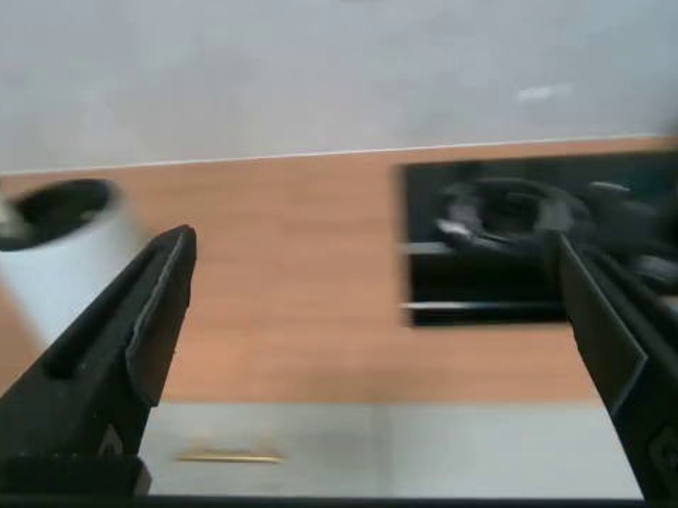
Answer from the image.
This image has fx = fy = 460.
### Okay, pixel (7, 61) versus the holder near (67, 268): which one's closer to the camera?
The holder near (67, 268)

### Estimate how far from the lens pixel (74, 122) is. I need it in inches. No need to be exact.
~37 in

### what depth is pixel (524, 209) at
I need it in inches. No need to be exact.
~29 in

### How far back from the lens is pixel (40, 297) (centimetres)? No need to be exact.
~47 cm

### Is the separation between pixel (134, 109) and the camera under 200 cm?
Yes

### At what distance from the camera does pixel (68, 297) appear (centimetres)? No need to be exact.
~48 cm

